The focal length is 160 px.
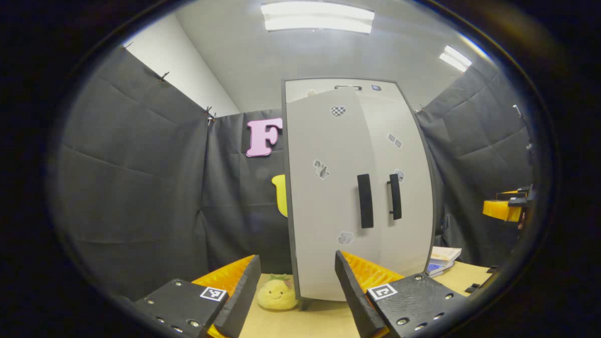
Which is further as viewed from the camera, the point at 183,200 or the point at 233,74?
the point at 233,74

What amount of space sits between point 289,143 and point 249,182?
699 mm

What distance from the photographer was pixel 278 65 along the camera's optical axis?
2.041m

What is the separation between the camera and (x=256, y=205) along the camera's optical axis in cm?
110.1

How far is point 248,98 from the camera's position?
2796mm

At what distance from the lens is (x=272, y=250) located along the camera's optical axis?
1015 millimetres

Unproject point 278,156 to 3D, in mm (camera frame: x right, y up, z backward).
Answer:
(-167, 105, -1222)

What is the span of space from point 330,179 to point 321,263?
332 millimetres

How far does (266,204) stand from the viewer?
3.634ft

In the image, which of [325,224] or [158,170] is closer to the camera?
[325,224]

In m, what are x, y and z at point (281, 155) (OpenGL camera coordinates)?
(-0.144, 0.114, -1.224)

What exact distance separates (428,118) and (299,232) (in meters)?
1.688

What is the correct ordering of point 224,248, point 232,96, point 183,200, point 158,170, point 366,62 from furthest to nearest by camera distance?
1. point 232,96
2. point 366,62
3. point 224,248
4. point 183,200
5. point 158,170

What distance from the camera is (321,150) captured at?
54.2 centimetres

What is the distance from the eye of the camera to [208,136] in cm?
122.6

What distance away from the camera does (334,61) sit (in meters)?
1.988

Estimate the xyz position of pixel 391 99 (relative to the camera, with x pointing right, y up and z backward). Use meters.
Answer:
(0.422, 0.363, -0.595)

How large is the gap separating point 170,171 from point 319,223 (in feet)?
2.992

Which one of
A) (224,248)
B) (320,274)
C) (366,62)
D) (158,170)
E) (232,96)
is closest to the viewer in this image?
(320,274)

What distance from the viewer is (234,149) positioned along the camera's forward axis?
122.0 cm

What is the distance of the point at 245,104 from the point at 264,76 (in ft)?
3.002

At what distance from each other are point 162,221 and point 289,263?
0.903 metres

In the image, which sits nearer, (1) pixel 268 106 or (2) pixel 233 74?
(2) pixel 233 74
